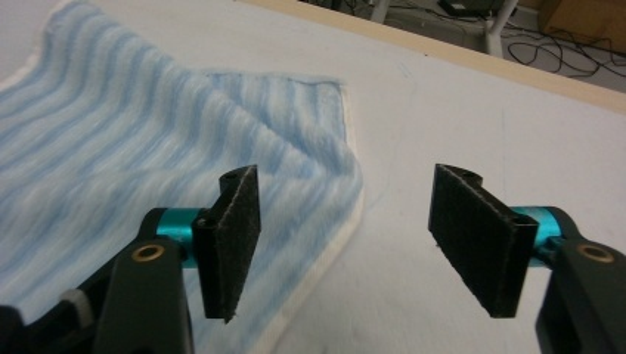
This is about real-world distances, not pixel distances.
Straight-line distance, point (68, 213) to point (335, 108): 17.1 cm.
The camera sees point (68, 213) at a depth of 16.1 cm.
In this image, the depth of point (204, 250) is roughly 6.6 cm.
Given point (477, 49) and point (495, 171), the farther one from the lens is point (477, 49).
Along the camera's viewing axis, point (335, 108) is 23.1 cm out.
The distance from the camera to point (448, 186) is 9.3 cm.
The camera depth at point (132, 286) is 5.2 cm.
